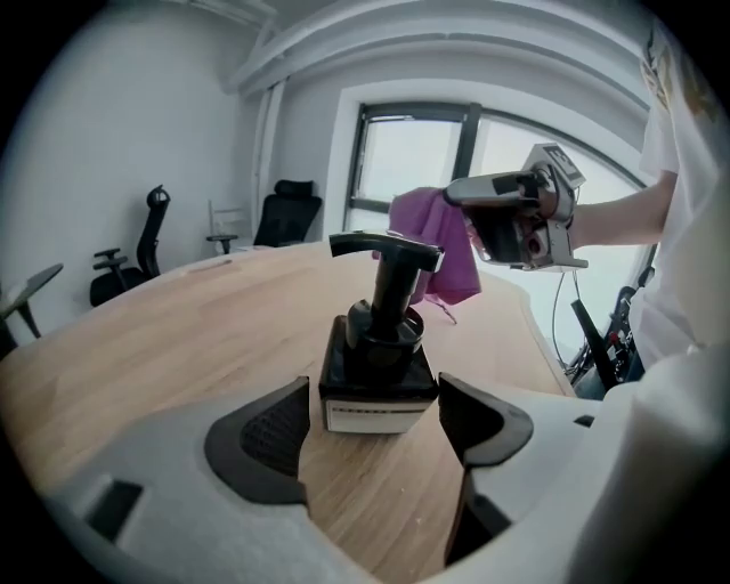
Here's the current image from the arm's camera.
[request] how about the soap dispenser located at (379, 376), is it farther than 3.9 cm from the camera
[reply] yes
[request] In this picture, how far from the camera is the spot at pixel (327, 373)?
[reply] 10.1 cm
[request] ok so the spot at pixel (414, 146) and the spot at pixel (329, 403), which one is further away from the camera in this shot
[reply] the spot at pixel (414, 146)
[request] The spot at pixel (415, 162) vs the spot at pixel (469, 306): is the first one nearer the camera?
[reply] no
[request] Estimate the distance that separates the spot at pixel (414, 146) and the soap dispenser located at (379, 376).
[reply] 156.6 cm
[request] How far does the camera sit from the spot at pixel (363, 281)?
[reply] 36.0 cm
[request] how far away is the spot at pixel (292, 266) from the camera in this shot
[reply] 37.1 cm
